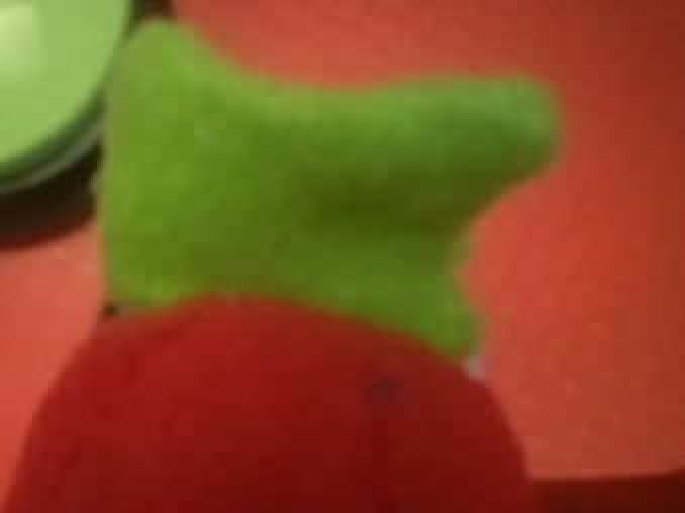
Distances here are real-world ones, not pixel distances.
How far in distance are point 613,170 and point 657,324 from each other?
0.137ft

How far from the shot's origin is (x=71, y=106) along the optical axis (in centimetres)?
12.7

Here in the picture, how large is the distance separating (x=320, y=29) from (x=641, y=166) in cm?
9.1

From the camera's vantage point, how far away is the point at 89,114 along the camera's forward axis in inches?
5.08

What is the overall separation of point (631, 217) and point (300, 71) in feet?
0.31

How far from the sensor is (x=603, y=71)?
187 millimetres

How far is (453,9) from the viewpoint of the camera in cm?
17.9

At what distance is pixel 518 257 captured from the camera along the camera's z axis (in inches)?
6.89

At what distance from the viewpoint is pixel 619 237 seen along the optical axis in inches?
7.18

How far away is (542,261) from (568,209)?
1.5cm

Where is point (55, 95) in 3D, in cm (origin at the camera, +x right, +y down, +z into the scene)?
(-5.4, -3.1, 12.6)

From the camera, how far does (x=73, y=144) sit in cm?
13.1

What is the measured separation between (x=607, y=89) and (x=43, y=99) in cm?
14.0

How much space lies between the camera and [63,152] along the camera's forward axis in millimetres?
130

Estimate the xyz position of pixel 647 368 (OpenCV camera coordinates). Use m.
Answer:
(0.080, 0.029, 0.180)

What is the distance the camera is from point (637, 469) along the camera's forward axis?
0.577ft

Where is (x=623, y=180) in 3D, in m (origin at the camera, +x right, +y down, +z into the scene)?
(0.073, -0.020, 0.184)
